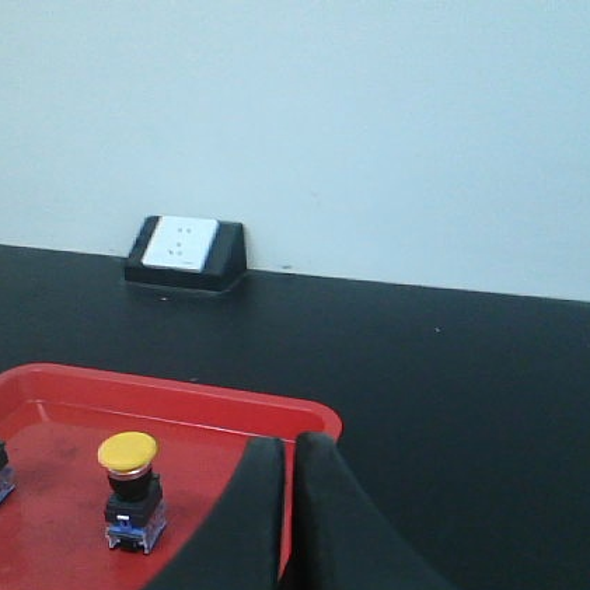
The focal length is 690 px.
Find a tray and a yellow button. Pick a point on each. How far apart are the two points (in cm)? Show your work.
Tray: at (34, 559), depth ≈ 47.4 cm
Yellow button: at (125, 451), depth ≈ 46.2 cm
Difference in the image plane ≈ 9.9 cm
Depth difference = 47.4 − 46.2 = 1.2 cm
Straight-line distance = √(difference in the image plane² + depth difference²) = √(9.9² + 1.2²) = 10.0 cm
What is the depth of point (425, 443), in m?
0.59
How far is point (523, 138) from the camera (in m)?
0.80
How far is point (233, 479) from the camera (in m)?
0.10
